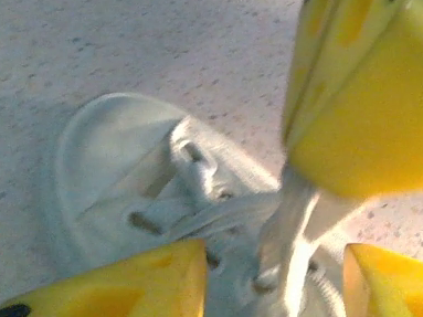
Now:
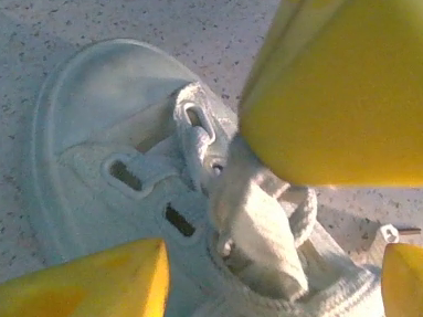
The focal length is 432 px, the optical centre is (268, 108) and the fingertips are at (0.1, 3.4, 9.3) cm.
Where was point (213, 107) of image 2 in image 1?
[207, 137]
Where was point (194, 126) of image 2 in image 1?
[194, 162]
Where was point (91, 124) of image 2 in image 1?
[99, 184]
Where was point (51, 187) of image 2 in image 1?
[79, 251]
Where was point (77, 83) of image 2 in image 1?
[77, 149]
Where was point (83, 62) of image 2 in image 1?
[77, 127]
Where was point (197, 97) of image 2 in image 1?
[190, 132]
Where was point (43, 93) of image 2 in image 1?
[48, 165]
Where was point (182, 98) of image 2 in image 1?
[177, 138]
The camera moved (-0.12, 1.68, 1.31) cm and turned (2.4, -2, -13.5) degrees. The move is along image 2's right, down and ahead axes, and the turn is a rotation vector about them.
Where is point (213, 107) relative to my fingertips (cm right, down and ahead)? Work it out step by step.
Match in image 1: (207, 137)
Lens distortion: small
Corrected for the turn = (207, 137) rotated by (-2.4, 2, 13.5) degrees = (215, 142)
Parallax in y = 142 - 107 = 35 px
Pixels from centre = 142 - 108 = 34 px
Depth = (focal length * move down - pixels from centre * move ahead) / parallax = (432 * 1.68 - 34 * 1.31) / 35 = (725.76 - 44.54) / 35 = 681.22 / 35 = 19.5 cm
Right of the camera = (x - centre x) * depth / focal length = (213 - 268) * 19.5 / 432 = -2.5 cm
Down from the camera = (y - centre y) * depth / focal length = (107 - 108) * 19.5 / 432 = 0.0 cm
Offset = (right, down, depth) - fingertips = (-2.5, 0.0, 19.5) - (0.1, 3.4, 9.3) = (-2.6, -3.4, 10.2) cm
Would the fingertips close on that exact spot? no
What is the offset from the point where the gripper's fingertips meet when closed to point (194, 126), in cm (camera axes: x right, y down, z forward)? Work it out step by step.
Match in image 1: (194, 162)
Lens distortion: small
Corrected for the turn = (194, 162) rotated by (-2.4, 2, 13.5) degrees = (196, 163)
Parallax in y = 163 - 126 = 37 px
Pixels from centre = 163 - 108 = 55 px
Depth = (focal length * move down - pixels from centre * move ahead) / parallax = (432 * 1.68 - 55 * 1.31) / 37 = (725.76 - 72.05) / 37 = 653.71 / 37 = 17.7 cm
Right of the camera = (x - centre x) * depth / focal length = (194 - 268) * 17.7 / 432 = -3.0 cm
Down from the camera = (y - centre y) * depth / focal length = (126 - 108) * 17.7 / 432 = 0.7 cm
Offset = (right, down, depth) - fingertips = (-3.0, 0.7, 17.7) - (0.1, 3.4, 9.3) = (-3.1, -2.7, 8.4) cm
Would the fingertips close on that exact spot? no
